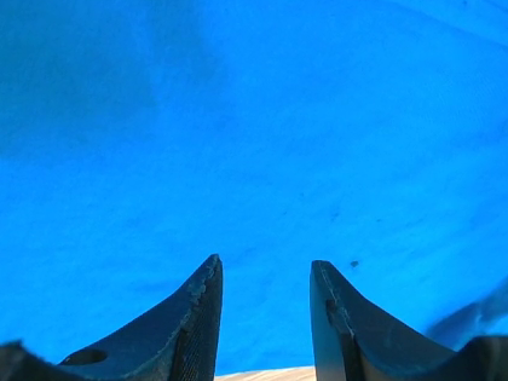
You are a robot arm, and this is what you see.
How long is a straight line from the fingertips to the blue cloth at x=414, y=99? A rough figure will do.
Around 0.13 meters
